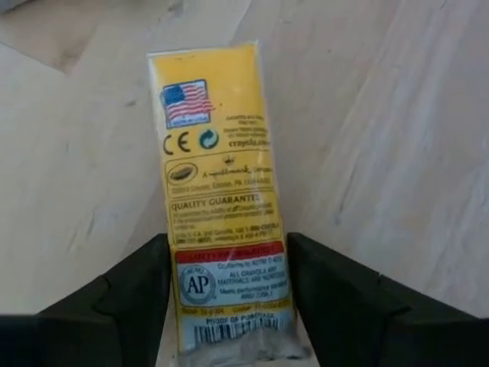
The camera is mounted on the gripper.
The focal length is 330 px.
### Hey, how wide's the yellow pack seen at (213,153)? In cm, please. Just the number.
3.0

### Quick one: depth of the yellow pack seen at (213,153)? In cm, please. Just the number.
8.8

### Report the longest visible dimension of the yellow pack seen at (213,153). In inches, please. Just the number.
3.0

